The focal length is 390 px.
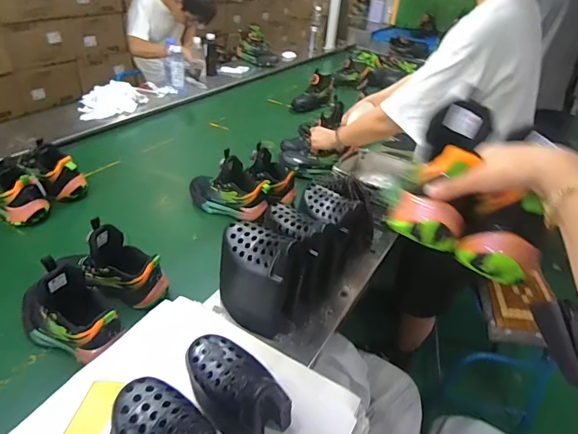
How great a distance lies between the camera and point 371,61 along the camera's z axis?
214.0cm

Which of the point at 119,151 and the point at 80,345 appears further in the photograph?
the point at 119,151

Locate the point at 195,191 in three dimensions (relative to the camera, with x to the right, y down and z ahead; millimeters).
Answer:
(-241, -67, 1019)

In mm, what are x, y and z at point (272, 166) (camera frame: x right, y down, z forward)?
(-43, -134, 1032)

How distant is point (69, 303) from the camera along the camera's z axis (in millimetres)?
664

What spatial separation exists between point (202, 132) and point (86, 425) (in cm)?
106.1

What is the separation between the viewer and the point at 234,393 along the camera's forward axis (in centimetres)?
45.5

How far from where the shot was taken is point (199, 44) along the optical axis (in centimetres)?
170.9

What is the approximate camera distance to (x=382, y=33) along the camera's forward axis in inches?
99.65

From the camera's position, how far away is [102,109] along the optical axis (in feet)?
4.45

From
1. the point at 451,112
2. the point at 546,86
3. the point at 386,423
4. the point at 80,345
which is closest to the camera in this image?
the point at 451,112

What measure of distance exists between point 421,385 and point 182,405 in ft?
3.71

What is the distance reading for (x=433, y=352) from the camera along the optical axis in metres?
1.33

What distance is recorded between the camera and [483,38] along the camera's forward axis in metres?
0.71

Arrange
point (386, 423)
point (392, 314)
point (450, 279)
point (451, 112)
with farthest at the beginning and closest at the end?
point (392, 314) → point (450, 279) → point (386, 423) → point (451, 112)

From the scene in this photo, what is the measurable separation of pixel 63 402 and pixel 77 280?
19.5 centimetres

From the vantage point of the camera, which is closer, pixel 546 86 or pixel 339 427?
pixel 339 427

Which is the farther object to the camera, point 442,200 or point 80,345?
point 80,345

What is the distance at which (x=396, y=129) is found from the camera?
89.0 cm

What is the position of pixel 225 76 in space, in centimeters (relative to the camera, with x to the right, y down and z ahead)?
(-29.5, -65.6, 181.9)

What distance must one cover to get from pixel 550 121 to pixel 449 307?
1065 mm

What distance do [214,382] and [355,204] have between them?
40.0cm

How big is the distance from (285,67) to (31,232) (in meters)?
1.55
